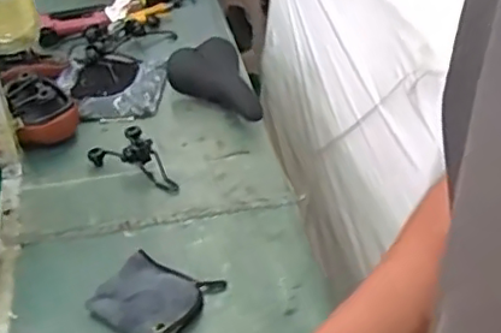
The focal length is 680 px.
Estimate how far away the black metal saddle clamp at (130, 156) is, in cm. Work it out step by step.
Endpoints: (86, 154), (178, 186)
Actual size ≈ 18.4 cm
Apparent size = √((178 − 86)² + (186 − 154)²) = 97 px
Depth = focal length × actual size / apparent size = 680 × 18.4 / 97 = 129.0 cm
